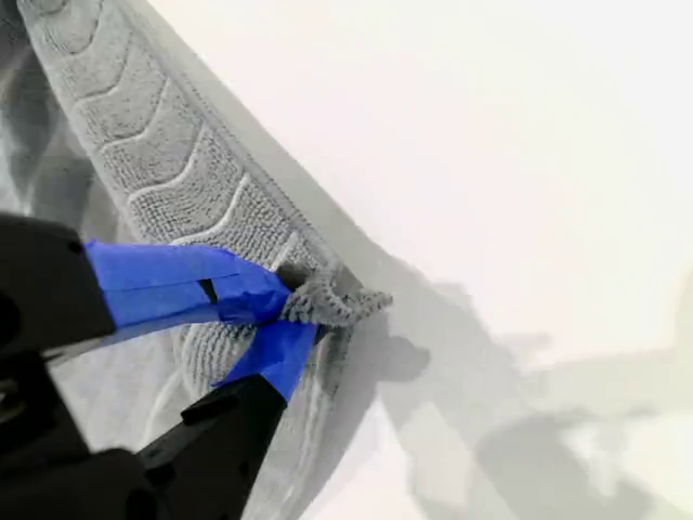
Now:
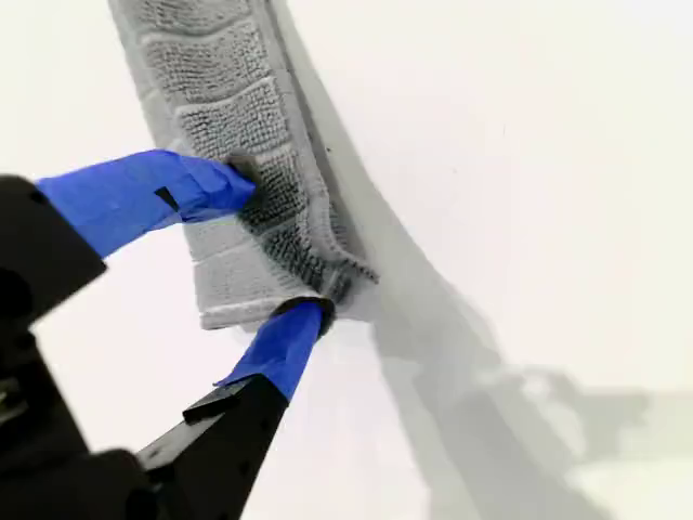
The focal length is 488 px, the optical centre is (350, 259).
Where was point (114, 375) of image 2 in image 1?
out of view
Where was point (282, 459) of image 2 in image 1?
out of view
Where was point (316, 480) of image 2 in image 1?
out of view
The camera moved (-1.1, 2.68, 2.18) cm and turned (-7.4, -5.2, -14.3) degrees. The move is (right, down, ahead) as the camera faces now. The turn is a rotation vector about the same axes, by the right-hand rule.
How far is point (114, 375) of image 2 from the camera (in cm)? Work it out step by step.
In image 1: out of view, so can't triangulate
Depth by eye ~ 25.4 cm
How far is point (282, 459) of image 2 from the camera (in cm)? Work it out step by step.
In image 1: out of view, so can't triangulate
Depth by eye ~ 19.9 cm
